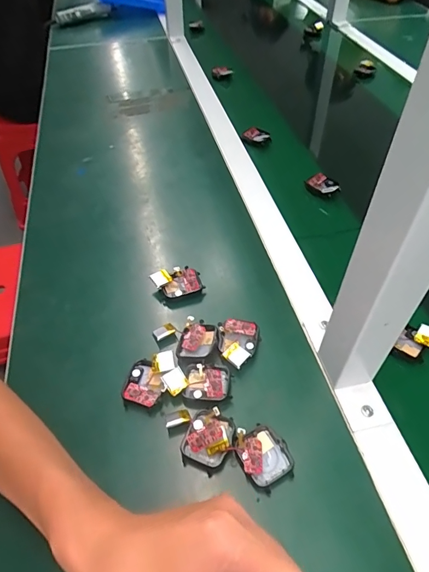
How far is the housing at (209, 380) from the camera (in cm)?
36.2
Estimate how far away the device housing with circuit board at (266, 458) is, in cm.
32.1
